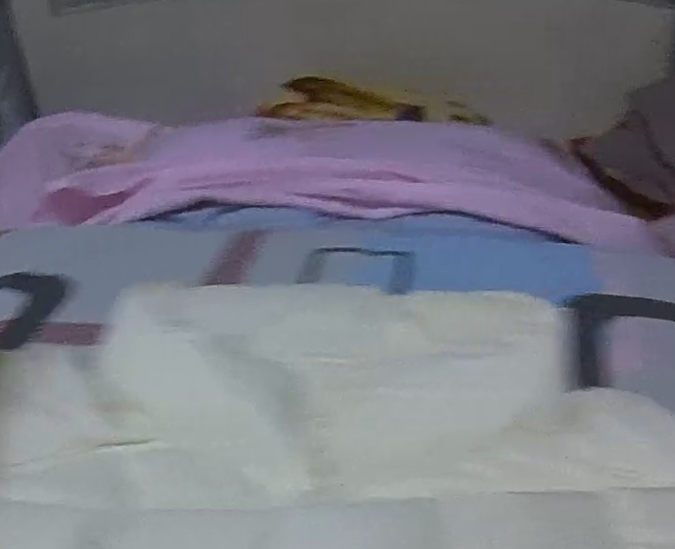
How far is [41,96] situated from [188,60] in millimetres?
425

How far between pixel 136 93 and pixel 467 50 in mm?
834

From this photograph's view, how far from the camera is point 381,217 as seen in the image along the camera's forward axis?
2.107 feet

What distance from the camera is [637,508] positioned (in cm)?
22.3

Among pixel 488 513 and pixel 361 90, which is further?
pixel 361 90

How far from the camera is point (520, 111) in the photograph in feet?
5.638

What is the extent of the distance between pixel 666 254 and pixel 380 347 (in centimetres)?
44.7

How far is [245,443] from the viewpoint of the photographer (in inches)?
10.98

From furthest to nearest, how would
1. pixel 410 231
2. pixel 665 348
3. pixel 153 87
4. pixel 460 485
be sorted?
1. pixel 153 87
2. pixel 410 231
3. pixel 665 348
4. pixel 460 485

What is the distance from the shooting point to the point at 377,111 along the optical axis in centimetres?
140.4

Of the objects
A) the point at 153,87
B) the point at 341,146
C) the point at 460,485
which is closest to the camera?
the point at 460,485

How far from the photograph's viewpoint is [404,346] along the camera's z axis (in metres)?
0.314

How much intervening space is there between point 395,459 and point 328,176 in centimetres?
42.3

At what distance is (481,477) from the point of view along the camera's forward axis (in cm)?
25.8

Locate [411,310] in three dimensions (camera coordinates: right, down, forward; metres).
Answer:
(0.035, 0.016, 0.335)

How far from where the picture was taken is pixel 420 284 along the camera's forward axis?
445 mm

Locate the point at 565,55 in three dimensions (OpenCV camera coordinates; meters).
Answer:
(0.561, -0.563, 1.658)

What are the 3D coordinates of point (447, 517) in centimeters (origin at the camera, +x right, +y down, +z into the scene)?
(3.8, 7.9, 22.5)

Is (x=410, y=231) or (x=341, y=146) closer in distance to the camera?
(x=410, y=231)

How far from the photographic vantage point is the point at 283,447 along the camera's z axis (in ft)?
0.911

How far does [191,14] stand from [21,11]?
473mm

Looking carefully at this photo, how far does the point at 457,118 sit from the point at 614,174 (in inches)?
13.50

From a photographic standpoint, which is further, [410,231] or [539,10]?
[539,10]
